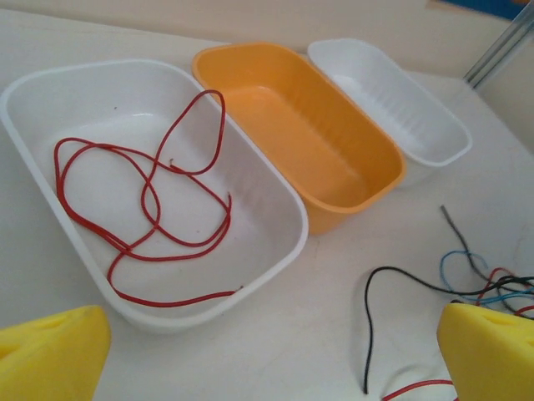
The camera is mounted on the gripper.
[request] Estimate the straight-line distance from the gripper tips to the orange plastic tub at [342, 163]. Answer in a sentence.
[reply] From the end effector fingertips to the orange plastic tub at [342, 163] it is 349 millimeters.
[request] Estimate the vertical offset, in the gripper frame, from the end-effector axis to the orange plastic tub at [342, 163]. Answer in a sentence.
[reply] The up/down offset of the orange plastic tub at [342, 163] from the tool axis, in the end effector's frame, is 67 millimeters down.
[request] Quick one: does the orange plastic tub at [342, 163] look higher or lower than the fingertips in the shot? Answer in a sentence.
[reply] The orange plastic tub at [342, 163] is higher in the shot.
